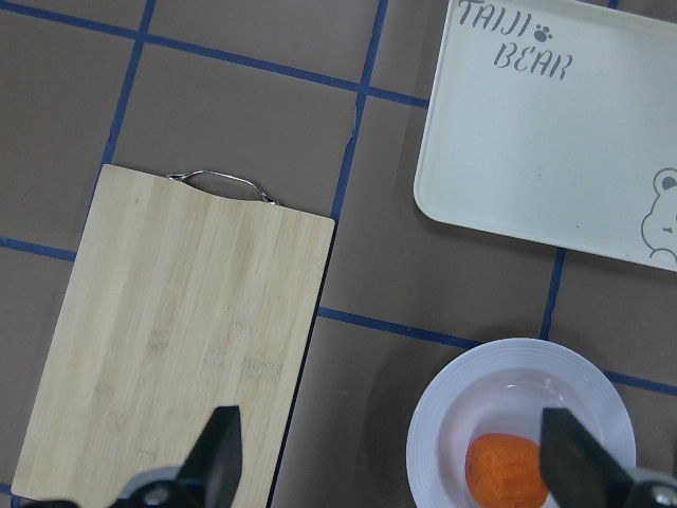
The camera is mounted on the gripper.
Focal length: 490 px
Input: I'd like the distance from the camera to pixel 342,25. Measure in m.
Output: Around 0.524m.
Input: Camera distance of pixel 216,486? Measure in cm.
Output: Roughly 12.1cm.
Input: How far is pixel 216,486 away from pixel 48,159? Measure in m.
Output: They're about 0.495m apart.
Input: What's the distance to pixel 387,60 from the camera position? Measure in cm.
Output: Estimated at 52.3cm.
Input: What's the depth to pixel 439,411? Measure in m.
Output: Around 0.483m.
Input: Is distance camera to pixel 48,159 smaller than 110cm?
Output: Yes.
